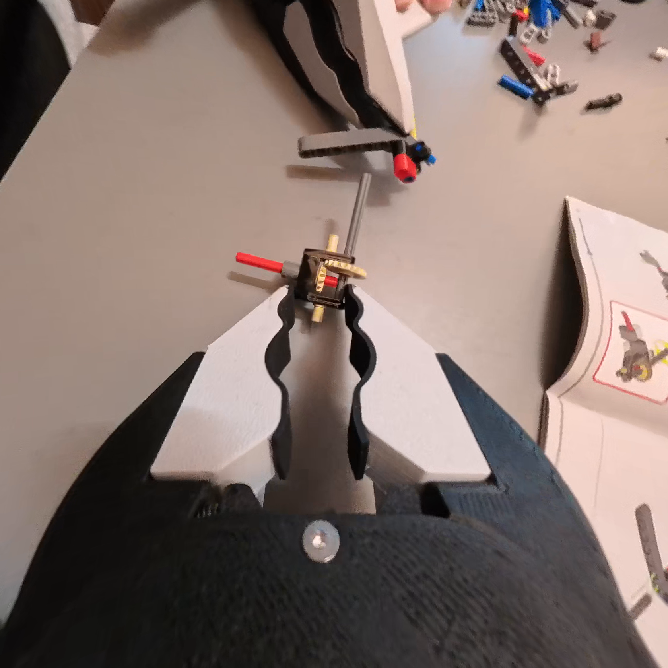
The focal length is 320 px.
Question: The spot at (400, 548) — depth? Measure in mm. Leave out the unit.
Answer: 51

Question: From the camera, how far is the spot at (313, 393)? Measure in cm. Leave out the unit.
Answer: 15.4

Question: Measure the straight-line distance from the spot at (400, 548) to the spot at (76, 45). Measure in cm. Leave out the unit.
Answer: 38.4

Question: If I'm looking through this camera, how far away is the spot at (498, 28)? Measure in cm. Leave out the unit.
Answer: 23.2

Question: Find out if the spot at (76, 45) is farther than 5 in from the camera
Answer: Yep

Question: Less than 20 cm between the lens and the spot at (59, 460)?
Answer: Yep

